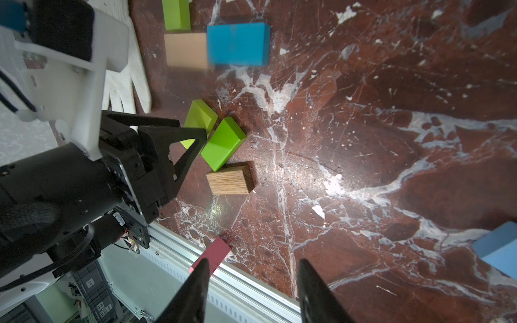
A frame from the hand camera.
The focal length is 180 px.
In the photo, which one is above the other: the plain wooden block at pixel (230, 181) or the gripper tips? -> the plain wooden block at pixel (230, 181)
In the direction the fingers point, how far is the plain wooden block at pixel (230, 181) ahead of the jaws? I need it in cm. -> about 12.5 centimeters
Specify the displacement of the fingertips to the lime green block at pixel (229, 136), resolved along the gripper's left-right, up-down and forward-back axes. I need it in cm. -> left 2.8 centimeters; up 2.3 centimeters; forward 12.7 centimeters
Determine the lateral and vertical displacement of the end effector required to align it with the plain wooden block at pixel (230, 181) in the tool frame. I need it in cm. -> left 2.9 centimeters; down 3.0 centimeters
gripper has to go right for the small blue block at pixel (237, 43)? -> nope
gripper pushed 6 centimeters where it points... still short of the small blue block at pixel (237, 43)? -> yep
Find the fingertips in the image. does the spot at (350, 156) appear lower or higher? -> higher
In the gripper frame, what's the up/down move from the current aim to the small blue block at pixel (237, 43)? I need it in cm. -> up 10.4 centimeters
